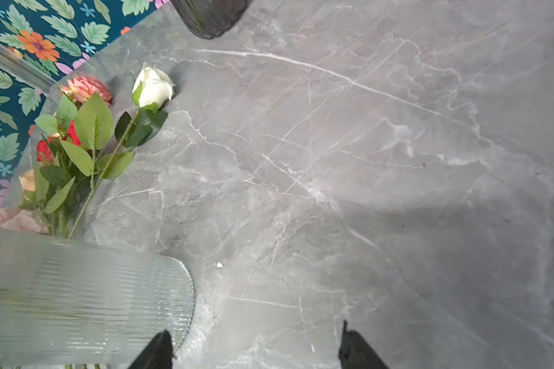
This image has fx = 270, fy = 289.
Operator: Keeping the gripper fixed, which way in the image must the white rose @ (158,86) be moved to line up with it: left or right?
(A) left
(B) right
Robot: (B)
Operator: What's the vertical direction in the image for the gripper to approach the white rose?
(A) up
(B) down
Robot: (A)
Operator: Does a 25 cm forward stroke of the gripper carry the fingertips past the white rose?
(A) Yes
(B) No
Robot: (B)
